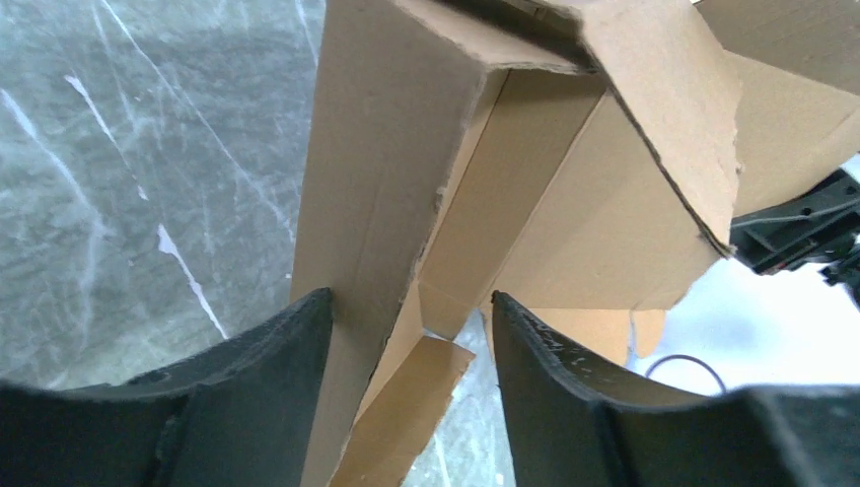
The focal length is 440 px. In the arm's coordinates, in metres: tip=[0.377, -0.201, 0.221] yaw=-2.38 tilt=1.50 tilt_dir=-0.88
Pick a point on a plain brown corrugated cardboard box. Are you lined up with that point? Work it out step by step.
Plain brown corrugated cardboard box: at (437, 83)
Spot straight below the gripper: (188, 401)
Gap right in the image ≈ -0.046 m (measured in the arm's xy plane; from this camera angle, the point appears right of the landing spot)
Gap up in the image ≈ 0.016 m
Image right, in the arm's axes = (cos(yaw), sin(yaw)) = (cos(-2.38), sin(-2.38)) = (-0.724, -0.690)
Image up, in the arm's axes = (-sin(yaw), cos(yaw)) = (0.690, -0.724)
Move = gap right × image right + gap up × image up = -0.046 × (-0.724, -0.690) + 0.016 × (0.690, -0.724) = (0.044, 0.020) m
New position = tip + move = (0.377, -0.201) + (0.044, 0.020) = (0.421, -0.181) m
Length of the move = √(0.044² + 0.020²) = 0.048 m
Lined up (within 0.02 m)? 0.048 ≥ 0.02, so no
